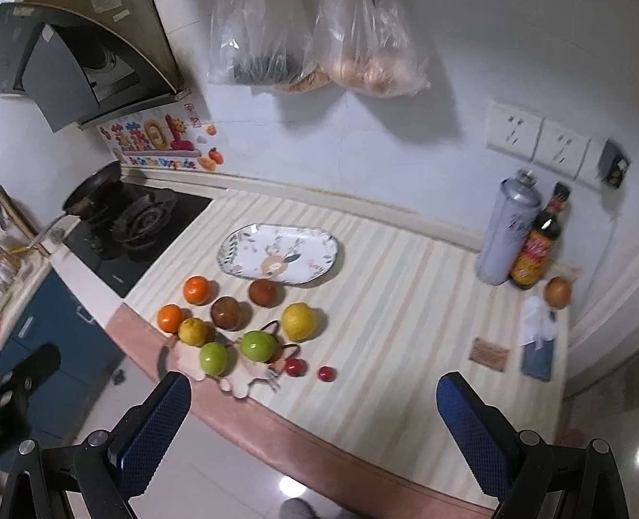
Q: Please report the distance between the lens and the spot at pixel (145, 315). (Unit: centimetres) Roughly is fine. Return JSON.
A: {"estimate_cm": 61}
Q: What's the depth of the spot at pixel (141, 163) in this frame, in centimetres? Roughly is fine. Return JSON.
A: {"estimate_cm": 107}
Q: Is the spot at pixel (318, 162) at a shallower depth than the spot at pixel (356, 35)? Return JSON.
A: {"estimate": false}
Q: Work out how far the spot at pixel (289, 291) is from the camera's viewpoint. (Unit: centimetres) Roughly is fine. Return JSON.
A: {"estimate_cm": 60}
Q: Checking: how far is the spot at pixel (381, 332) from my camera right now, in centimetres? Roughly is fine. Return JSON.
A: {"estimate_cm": 51}
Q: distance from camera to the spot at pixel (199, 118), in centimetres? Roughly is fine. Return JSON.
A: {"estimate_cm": 72}
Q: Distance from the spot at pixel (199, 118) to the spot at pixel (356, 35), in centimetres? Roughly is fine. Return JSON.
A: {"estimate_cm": 56}
